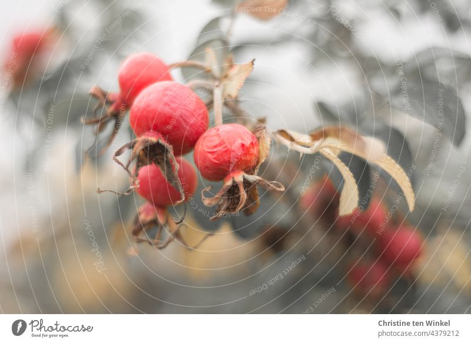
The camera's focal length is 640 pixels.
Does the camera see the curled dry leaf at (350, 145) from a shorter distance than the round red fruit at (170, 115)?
No.
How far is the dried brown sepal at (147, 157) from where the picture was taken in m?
I'd estimate 0.181 meters.
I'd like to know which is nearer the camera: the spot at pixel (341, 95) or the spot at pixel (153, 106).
Pretty sure it's the spot at pixel (153, 106).
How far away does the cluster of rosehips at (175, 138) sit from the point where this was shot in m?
The depth is 0.176 meters.
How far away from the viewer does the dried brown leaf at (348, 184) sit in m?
It's roughly 0.196 meters from the lens.
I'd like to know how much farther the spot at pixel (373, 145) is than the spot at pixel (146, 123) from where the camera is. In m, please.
It's 0.032 meters farther away.
